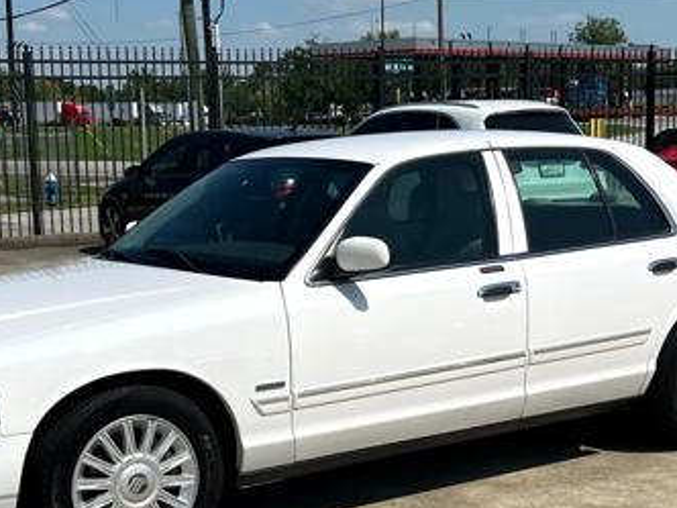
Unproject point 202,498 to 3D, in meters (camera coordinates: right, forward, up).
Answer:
(-0.51, 4.77, -0.92)

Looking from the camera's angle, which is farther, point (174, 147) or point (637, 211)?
point (174, 147)

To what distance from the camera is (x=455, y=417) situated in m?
5.37

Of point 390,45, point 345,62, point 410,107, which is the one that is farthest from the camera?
point 390,45

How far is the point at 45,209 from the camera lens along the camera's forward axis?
2165cm

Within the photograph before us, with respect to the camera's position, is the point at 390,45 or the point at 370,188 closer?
the point at 370,188

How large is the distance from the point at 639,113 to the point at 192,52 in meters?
8.65

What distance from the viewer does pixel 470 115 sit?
41.7 feet

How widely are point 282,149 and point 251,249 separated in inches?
35.4

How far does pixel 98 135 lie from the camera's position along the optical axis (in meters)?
22.4

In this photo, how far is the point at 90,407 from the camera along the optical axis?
4.52m

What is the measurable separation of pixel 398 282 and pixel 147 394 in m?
1.18

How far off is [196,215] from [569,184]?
1.72 meters

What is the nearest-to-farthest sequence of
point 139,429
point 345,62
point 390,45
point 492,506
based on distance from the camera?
1. point 139,429
2. point 492,506
3. point 345,62
4. point 390,45

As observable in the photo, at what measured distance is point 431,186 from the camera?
5525 mm

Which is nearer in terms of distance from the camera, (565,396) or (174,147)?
(565,396)

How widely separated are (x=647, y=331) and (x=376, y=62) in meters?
14.0

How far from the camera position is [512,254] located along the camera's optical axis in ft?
18.2

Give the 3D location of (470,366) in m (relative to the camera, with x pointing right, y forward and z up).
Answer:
(0.55, 5.37, -0.47)

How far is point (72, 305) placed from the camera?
484 cm

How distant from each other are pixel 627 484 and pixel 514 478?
0.50 metres

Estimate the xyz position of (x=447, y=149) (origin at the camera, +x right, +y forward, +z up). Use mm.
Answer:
(473, 5615, 449)

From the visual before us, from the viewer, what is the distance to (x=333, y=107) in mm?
21586
